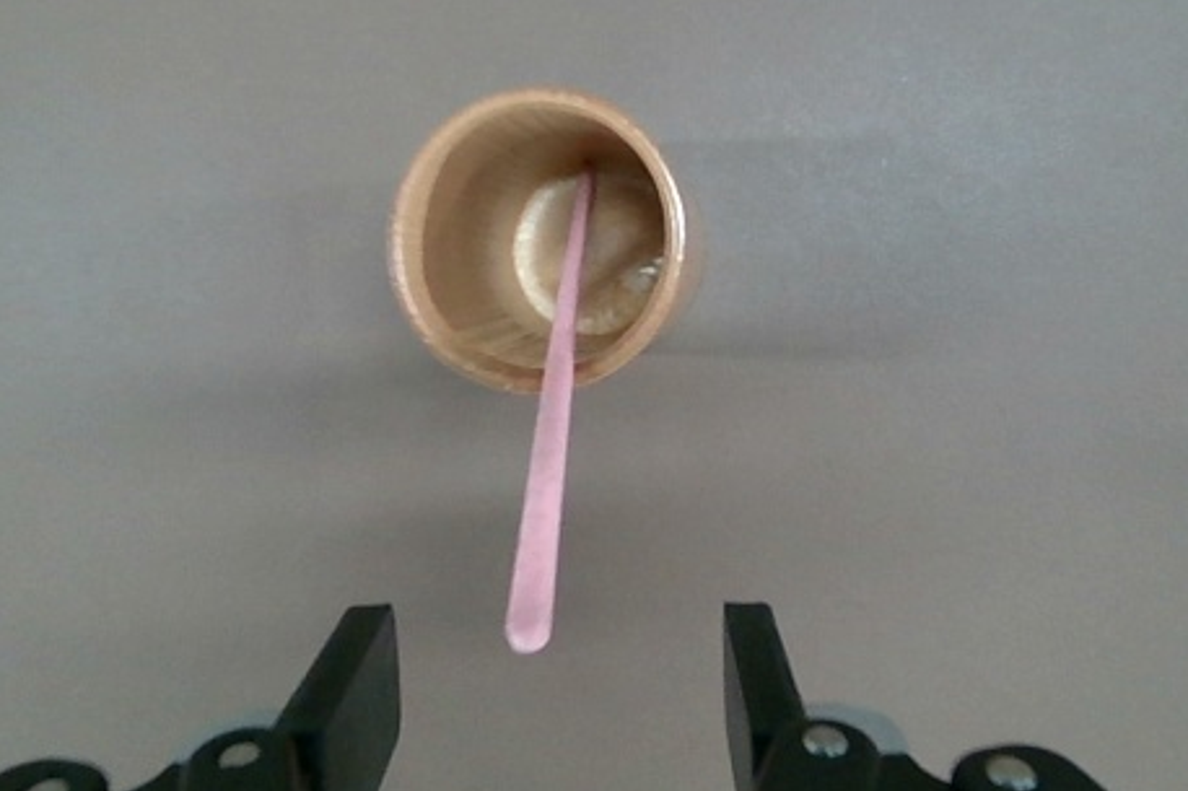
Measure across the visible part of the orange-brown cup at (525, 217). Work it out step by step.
Physical span ≈ 8.1 cm
Endpoints: (470, 107), (603, 374)
Span in pixels = √((603 - 470)² + (374 - 107)²) = 298 px
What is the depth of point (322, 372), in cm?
41.0
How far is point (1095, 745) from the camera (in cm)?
37.9
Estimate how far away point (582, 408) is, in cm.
39.8
